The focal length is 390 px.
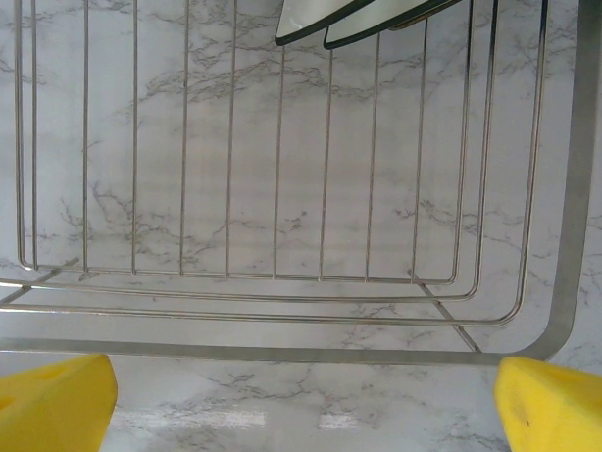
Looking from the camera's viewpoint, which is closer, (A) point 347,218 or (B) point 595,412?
(B) point 595,412

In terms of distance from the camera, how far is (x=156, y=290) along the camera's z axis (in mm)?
272

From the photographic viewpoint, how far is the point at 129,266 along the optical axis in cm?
27.0

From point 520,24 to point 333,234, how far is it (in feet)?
0.645

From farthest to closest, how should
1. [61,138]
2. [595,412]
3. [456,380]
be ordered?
1. [456,380]
2. [61,138]
3. [595,412]

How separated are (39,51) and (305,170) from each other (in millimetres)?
196

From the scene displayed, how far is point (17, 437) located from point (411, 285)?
248 mm

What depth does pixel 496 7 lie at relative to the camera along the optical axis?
260 mm

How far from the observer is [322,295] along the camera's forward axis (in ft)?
0.904

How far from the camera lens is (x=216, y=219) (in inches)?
10.62

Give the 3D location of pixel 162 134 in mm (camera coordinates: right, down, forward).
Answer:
(-95, -63, 265)

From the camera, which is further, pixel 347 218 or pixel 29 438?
pixel 347 218

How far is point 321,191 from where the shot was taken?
0.271m

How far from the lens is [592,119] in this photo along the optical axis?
0.162 metres

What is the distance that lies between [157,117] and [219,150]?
0.156 feet

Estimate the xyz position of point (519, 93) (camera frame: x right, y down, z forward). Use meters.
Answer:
(0.154, -0.094, 0.270)

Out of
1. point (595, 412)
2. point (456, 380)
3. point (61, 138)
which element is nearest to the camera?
point (595, 412)

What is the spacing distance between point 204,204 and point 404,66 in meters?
0.169

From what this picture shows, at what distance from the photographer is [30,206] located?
266 millimetres

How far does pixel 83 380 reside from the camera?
82mm

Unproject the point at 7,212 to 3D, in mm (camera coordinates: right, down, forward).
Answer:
(-203, -9, 265)

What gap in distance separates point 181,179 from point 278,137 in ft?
0.240
